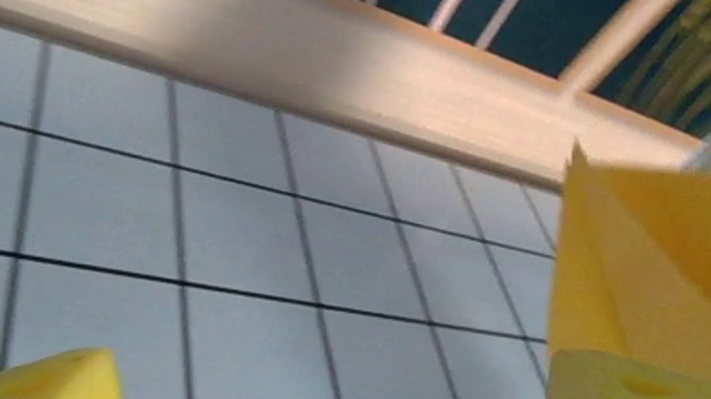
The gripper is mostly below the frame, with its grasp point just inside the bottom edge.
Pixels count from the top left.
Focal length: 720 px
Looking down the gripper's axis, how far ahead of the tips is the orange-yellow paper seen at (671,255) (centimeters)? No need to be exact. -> Something like 15 cm.
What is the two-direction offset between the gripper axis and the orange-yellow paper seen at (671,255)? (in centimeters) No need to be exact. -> It's 13 cm to the right and 9 cm down in the gripper's frame.
